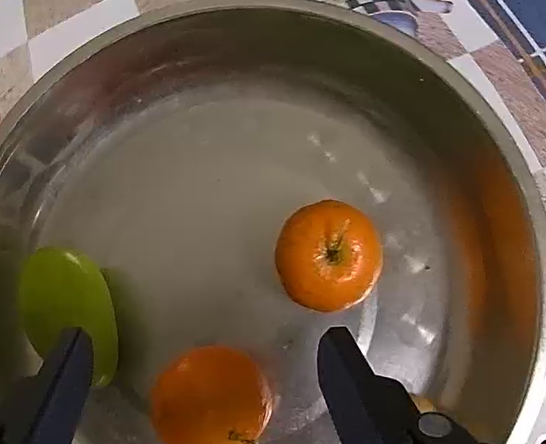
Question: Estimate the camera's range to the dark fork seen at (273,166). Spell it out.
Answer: no dark fork visible

Question: Distance of the spot at pixel (271,339) relative to the orange seen at (210,402)? Spell it out.
Answer: four centimetres

Question: is there a steel bowl here
Answer: yes

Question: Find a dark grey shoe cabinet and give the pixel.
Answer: not found

Question: please estimate depth for the spot at pixel (517,135)
Spell it out.
Answer: eighteen centimetres

